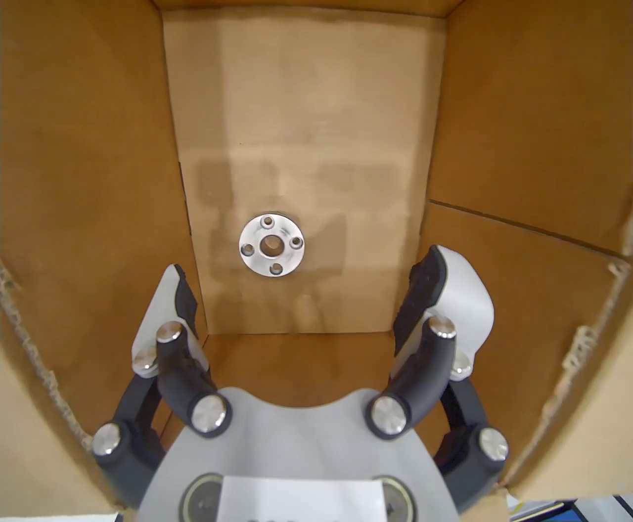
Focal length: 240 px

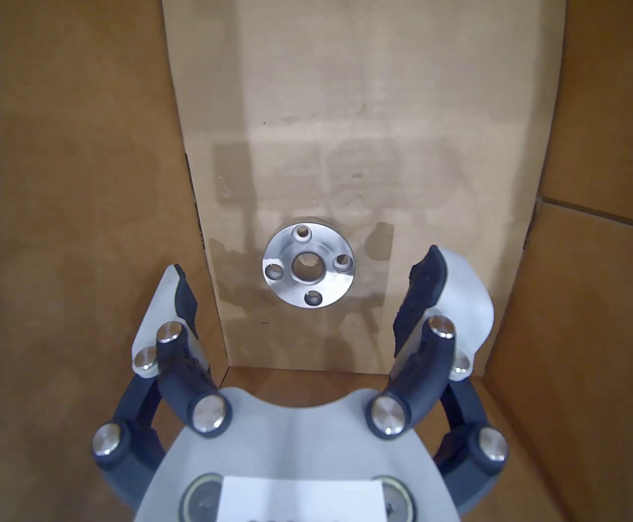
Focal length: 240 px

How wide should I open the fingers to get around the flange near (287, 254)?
2.2 inches
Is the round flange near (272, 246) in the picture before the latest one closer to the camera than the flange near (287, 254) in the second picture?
no
